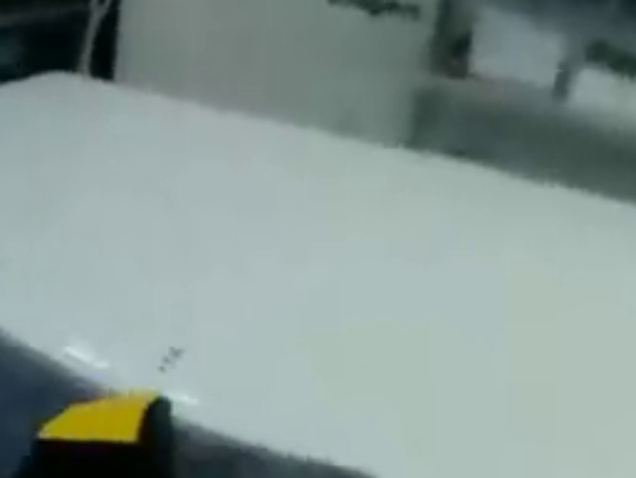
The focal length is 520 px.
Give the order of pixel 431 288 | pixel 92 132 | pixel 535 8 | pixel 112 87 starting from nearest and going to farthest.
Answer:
pixel 431 288 < pixel 92 132 < pixel 112 87 < pixel 535 8

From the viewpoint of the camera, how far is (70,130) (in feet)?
2.403

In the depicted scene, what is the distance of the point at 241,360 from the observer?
1.247 feet

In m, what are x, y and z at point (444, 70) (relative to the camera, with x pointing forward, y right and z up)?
(2.161, 0.537, 0.734)

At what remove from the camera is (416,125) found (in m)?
2.423

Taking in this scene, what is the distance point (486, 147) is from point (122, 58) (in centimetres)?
201.7

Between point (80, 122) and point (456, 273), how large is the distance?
2.022 ft

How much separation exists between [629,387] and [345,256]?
0.301 metres

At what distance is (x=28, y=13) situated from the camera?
2049 mm

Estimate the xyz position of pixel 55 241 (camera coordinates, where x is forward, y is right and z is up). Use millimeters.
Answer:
(472, -260, -10)

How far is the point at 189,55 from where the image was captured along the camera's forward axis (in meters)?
2.602

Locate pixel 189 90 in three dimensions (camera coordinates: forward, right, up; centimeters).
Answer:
(267.8, -71.2, 75.6)

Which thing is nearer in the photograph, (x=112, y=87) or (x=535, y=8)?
(x=112, y=87)

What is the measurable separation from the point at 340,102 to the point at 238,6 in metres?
0.729

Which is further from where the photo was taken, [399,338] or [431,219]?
[431,219]

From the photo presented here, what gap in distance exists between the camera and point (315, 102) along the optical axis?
8.466 ft

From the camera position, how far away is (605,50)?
2.106m

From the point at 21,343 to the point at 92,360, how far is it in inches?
2.39

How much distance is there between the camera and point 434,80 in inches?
72.96

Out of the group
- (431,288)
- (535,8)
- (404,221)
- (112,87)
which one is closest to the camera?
(431,288)

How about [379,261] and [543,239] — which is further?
[543,239]

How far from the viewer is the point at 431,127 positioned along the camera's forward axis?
240.9cm

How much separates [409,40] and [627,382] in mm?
2247
